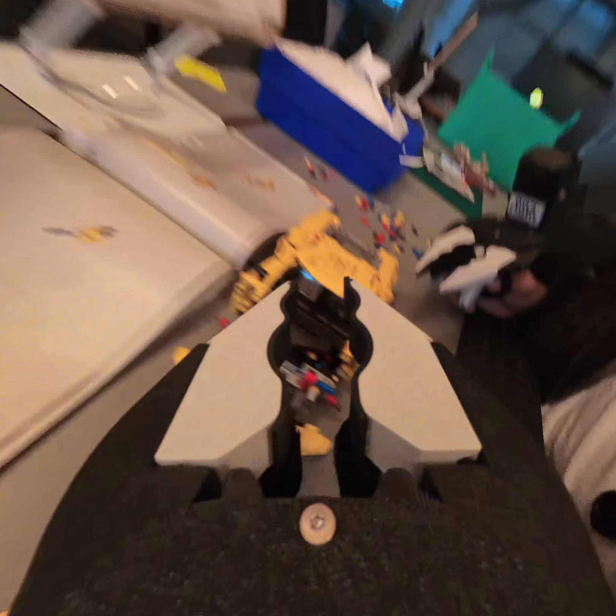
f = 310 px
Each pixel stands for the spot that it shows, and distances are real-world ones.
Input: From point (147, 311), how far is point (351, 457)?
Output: Roughly 175 millimetres in a straight line.
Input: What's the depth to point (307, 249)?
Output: Its depth is about 247 millimetres.
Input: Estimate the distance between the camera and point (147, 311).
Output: Roughly 213 millimetres.
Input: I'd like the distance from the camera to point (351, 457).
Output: Roughly 219 millimetres.
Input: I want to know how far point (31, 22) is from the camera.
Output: That's 1649 millimetres.
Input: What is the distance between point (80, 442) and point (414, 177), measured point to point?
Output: Straight line: 814 millimetres.
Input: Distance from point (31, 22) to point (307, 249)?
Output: It comes to 2423 millimetres.
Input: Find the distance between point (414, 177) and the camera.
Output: Approximately 759 millimetres.
